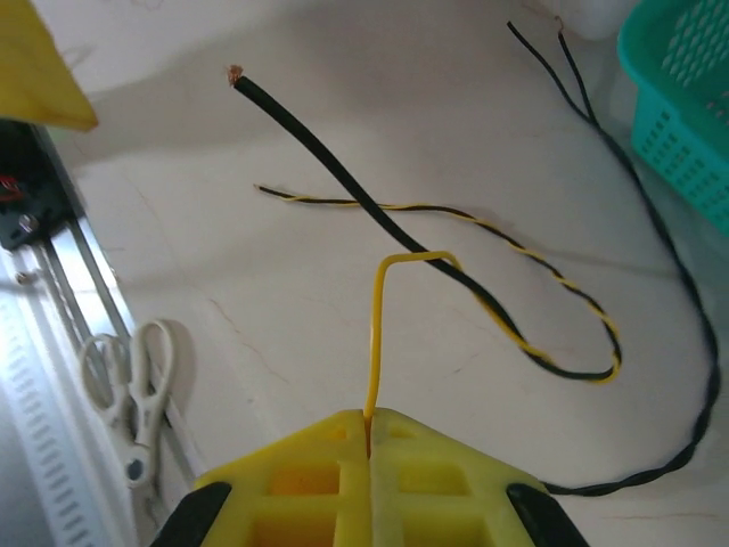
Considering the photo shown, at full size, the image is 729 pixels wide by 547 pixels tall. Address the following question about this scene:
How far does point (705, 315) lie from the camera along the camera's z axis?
287 millimetres

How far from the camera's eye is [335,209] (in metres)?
0.36

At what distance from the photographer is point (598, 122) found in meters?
0.33

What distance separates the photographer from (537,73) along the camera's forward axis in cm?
35.3

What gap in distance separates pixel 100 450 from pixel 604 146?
1.472 feet

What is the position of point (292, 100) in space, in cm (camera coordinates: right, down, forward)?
(-6.1, -15.1, 39.1)

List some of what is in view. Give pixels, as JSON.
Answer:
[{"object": "thick black wire", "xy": [332, 160]}, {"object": "thin yellow wire", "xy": [375, 343]}]

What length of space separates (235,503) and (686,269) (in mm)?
332

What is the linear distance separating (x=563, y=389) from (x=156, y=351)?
30.5cm

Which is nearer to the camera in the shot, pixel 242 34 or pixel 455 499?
pixel 455 499

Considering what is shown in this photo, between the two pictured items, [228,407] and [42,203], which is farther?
[42,203]

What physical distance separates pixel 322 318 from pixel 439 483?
26.9cm

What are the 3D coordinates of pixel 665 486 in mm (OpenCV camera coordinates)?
(186, 130, 271)

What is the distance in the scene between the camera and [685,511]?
26.7 centimetres

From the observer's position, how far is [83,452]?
1.144ft

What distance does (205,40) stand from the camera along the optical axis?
1.401 ft

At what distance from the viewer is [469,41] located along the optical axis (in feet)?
1.22

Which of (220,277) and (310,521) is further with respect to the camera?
(220,277)
